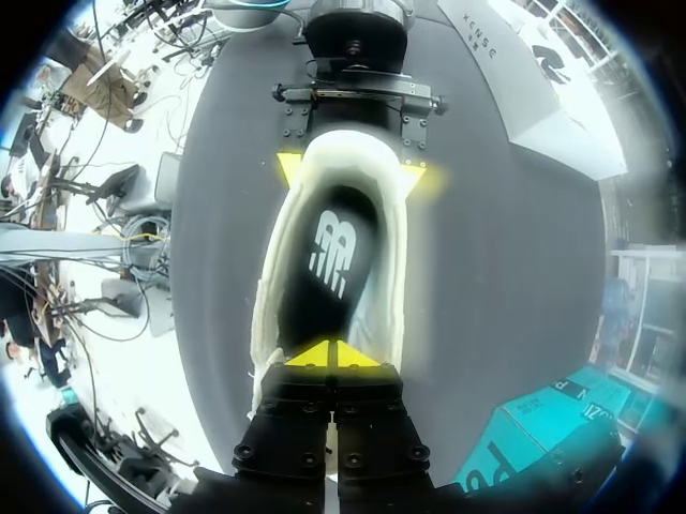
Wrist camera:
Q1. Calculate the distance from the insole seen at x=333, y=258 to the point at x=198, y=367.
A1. Roughly 207 millimetres in a straight line.

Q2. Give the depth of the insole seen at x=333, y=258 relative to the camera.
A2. Estimated at 161 millimetres.

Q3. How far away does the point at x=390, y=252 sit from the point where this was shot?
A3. Roughly 113 millimetres.

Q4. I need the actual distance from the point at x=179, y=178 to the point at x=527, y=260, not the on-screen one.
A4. Best guess: 412 millimetres.

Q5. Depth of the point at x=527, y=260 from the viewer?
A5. Roughly 192 millimetres.

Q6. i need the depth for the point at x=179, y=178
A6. That's 201 millimetres.

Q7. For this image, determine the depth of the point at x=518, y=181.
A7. Its depth is about 190 millimetres.

